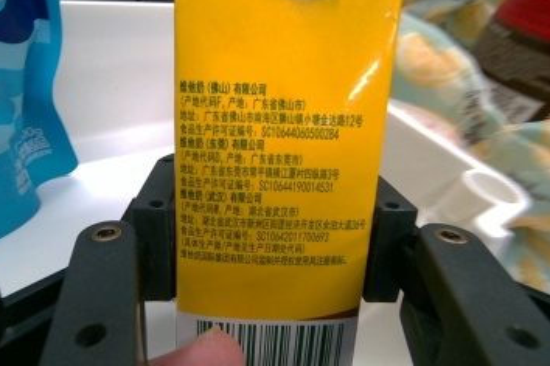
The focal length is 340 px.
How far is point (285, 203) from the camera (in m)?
0.08
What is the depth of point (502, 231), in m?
0.09
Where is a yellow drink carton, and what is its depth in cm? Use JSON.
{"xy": [280, 149], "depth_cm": 7.4}
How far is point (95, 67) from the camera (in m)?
0.19
